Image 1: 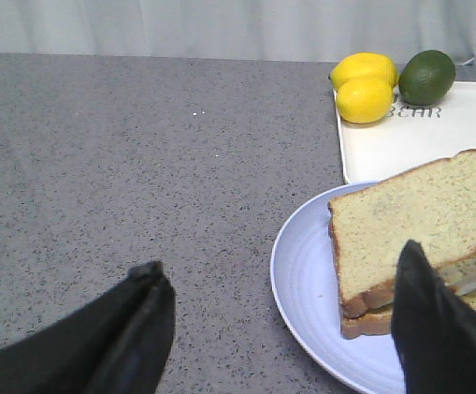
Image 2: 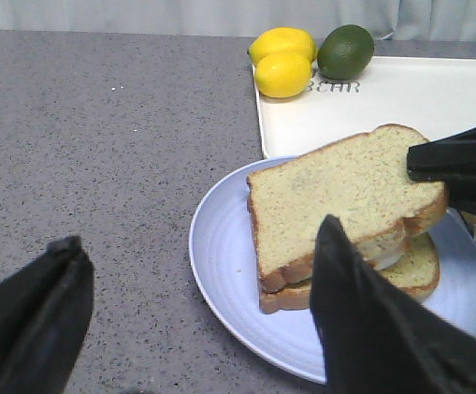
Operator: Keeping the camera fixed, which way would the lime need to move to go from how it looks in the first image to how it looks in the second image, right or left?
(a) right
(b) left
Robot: (b) left
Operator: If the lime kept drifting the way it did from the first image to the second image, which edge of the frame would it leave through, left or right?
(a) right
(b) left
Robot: (b) left
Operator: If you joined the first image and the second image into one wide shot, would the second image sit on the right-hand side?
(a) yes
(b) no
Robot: (a) yes
